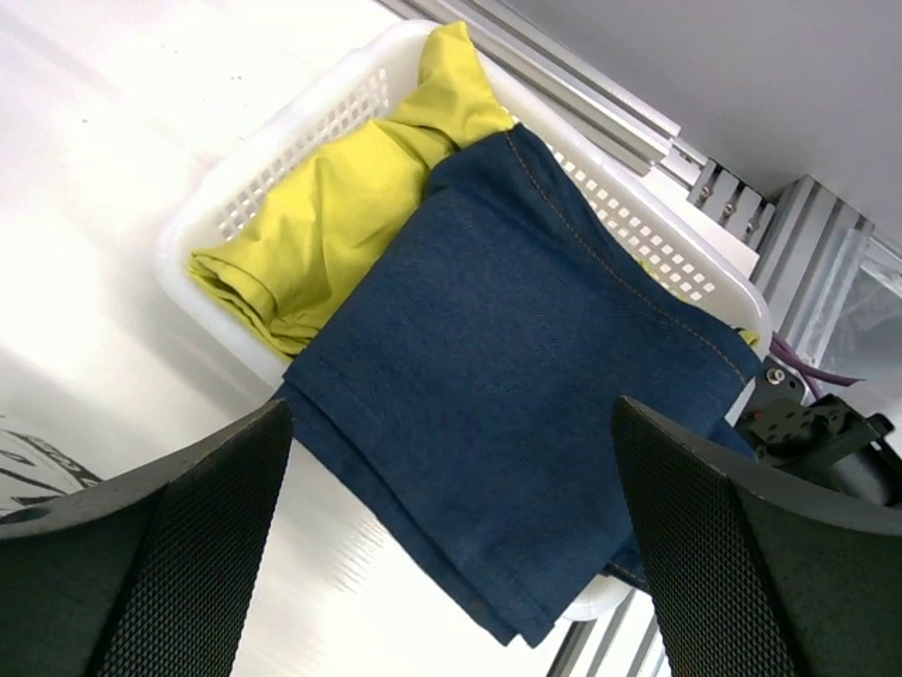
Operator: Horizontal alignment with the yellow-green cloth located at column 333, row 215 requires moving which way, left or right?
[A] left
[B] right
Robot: A
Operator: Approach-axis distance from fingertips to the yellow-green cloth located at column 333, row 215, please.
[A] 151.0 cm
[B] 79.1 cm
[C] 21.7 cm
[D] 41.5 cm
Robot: C
